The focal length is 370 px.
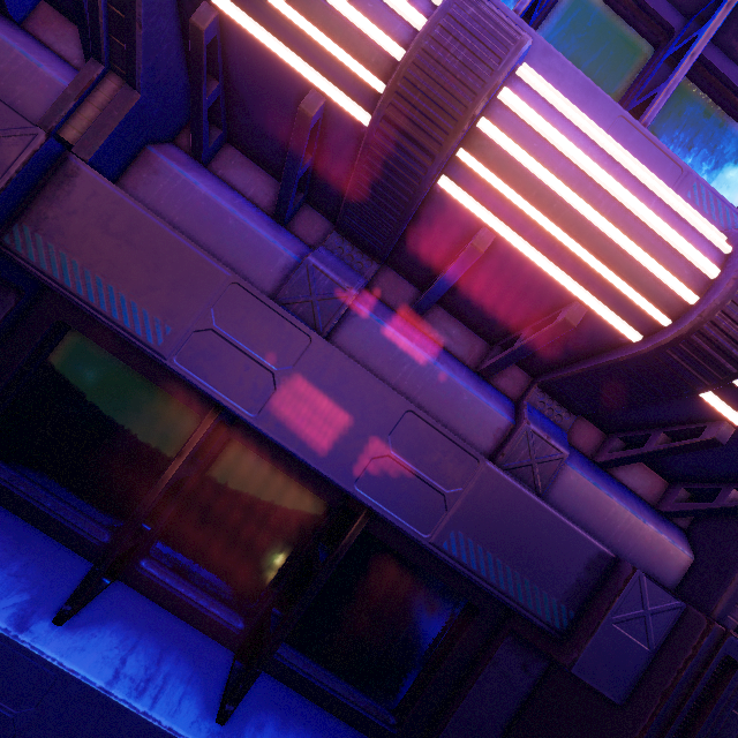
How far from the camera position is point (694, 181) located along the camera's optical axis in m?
2.45

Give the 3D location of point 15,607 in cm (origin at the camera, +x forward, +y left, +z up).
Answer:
(214, 205, -138)

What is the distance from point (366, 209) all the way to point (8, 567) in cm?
311

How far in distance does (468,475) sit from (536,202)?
1574 mm

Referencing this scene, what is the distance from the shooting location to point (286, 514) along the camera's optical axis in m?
2.88

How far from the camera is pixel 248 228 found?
7.97 ft

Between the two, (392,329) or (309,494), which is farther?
(309,494)

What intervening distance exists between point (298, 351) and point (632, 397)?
208 centimetres

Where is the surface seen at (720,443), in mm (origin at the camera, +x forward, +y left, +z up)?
(2168, -2063, -437)

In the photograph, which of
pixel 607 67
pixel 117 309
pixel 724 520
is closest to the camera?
pixel 117 309

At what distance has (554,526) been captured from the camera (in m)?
2.36

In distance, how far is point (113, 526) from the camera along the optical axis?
9.04 feet

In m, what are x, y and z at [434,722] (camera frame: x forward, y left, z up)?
(2.82, -0.50, -2.70)

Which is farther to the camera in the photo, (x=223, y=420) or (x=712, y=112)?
(x=712, y=112)

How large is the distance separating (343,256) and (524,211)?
1.20m

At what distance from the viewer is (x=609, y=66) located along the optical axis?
10.3 feet

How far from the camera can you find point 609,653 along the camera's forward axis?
2.25 meters

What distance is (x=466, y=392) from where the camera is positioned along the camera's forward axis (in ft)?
8.48

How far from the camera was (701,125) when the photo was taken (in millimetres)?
3232

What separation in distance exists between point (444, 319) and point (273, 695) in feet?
9.67

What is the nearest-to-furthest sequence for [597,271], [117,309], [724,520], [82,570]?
[597,271], [117,309], [82,570], [724,520]

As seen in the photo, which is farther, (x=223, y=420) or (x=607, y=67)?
(x=607, y=67)

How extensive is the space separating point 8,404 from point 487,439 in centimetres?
344
